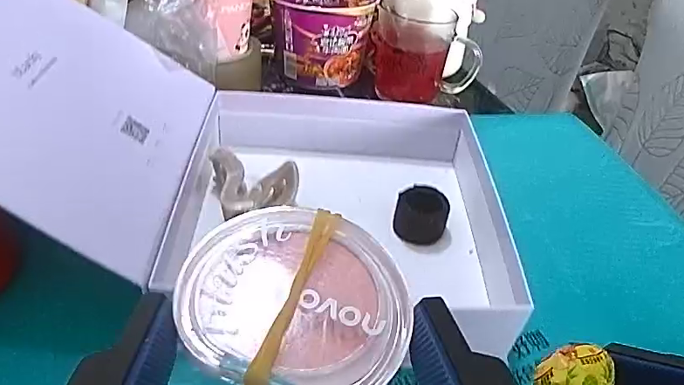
Does the black cap seen at 421,216 measure under 2 centimetres across? Write 1 for yes and 0 for no.
Answer: 0
camera fixed. does the white box seen at 490,273 move left or right to get centred horizontally?
Answer: Left
